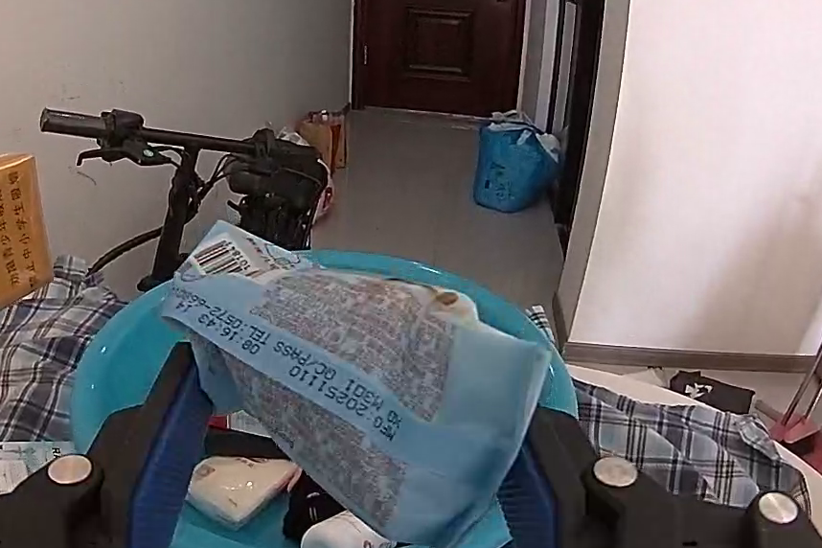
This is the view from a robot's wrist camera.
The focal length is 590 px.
Query: What depth direction, closer to the camera or farther from it, takes the crinkled blue plastic packet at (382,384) to the blue plastic basin at (116,371)?
Result: Farther.
Query: I need the crinkled blue plastic packet at the blue plastic basin at (116,371). Do I move it left or right in the picture?
Result: Left.
Query: Does the crinkled blue plastic packet come in wider than 51 mm? Write 1 for yes and 0 for no.
Result: 0
